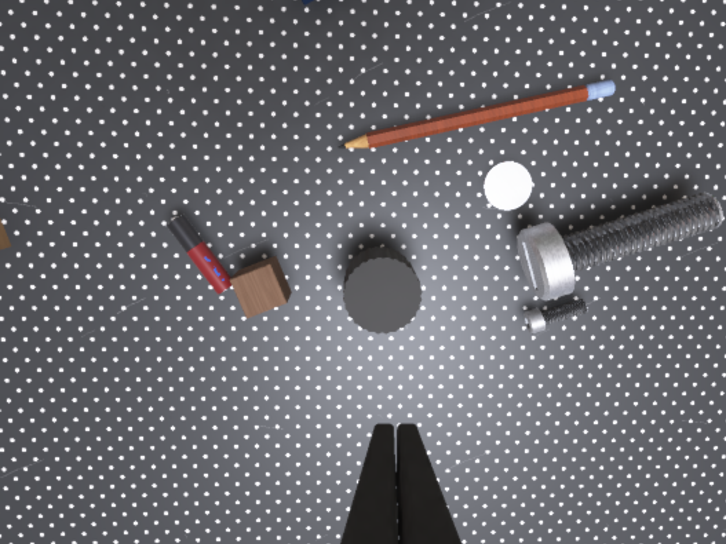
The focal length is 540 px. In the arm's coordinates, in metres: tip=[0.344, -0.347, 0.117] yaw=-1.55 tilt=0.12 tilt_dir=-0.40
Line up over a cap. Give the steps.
Cap: at (382, 291)
Spot straight below the gripper: (371, 280)
Offset right in the image ≈ 0.005 m
Offset up in the image ≈ -0.005 m
Image right, in the arm's axes = (cos(yaw), sin(yaw)) = (cos(-1.55), sin(-1.55)) = (0.021, -1.000)
Image up, in the arm's axes = (-sin(yaw), cos(yaw)) = (1.000, 0.021)
Move = offset right × image right + offset up × image up = 0.005 × (0.021, -1.000) + (-0.005) × (1.000, 0.021) = (-0.005, -0.005) m
Goal = tip + move = (0.344, -0.347) + (-0.005, -0.005) = (0.339, -0.352) m
Length of the move = √((-0.005)² + (-0.005)²) = 0.007 m
Lined up before the move (within 0.02 m)? 0.007 < 0.02, so yes
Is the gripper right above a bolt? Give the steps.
Bolt: at (550, 316)
Spot straight below the gripper: (371, 280)
Offset right in the image ≈ 0.098 m
Offset up in the image ≈ -0.025 m
Image right, in the arm's axes = (cos(yaw), sin(yaw)) = (cos(-1.55), sin(-1.55)) = (0.021, -1.000)
Image up, in the arm's axes = (-sin(yaw), cos(yaw)) = (1.000, 0.021)
Move = offset right × image right + offset up × image up = 0.098 × (0.021, -1.000) + (-0.025) × (1.000, 0.021) = (-0.023, -0.099) m
Goal = tip + move = (0.344, -0.347) + (-0.023, -0.099) = (0.321, -0.446) m
Length of the move = √((-0.023)² + (-0.099)²) = 0.102 m
Lined up (within 0.02 m)? 0.102 ≥ 0.02, so no
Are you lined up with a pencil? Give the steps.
Pencil: at (482, 114)
Spot straight below the gripper: (371, 280)
Offset right in the image ≈ 0.057 m
Offset up in the image ≈ 0.081 m
Image right, in the arm's axes = (cos(yaw), sin(yaw)) = (cos(-1.55), sin(-1.55)) = (0.021, -1.000)
Image up, in the arm's axes = (-sin(yaw), cos(yaw)) = (1.000, 0.021)
Move = offset right × image right + offset up × image up = 0.057 × (0.021, -1.000) + 0.081 × (1.000, 0.021) = (0.082, -0.055) m
Goal = tip + move = (0.344, -0.347) + (0.082, -0.055) = (0.426, -0.402) m
Length of the move = √(0.082² + (-0.055)²) = 0.099 m
Lined up (within 0.02 m)? 0.099 ≥ 0.02, so no
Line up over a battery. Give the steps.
Battery: at (200, 254)
Spot straight below the gripper: (371, 280)
Offset right in the image ≈ -0.087 m
Offset up in the image ≈ 0.009 m
Image right, in the arm's axes = (cos(yaw), sin(yaw)) = (cos(-1.55), sin(-1.55)) = (0.021, -1.000)
Image up, in the arm's axes = (-sin(yaw), cos(yaw)) = (1.000, 0.021)
Move = offset right × image right + offset up × image up = -0.087 × (0.021, -1.000) + 0.009 × (1.000, 0.021) = (0.007, 0.087) m
Goal = tip + move = (0.344, -0.347) + (0.007, 0.087) = (0.351, -0.260) m
Length of the move = √(0.007² + 0.087²) = 0.087 m
Lined up before the move (within 0.02 m)? 0.087 ≥ 0.02, so no
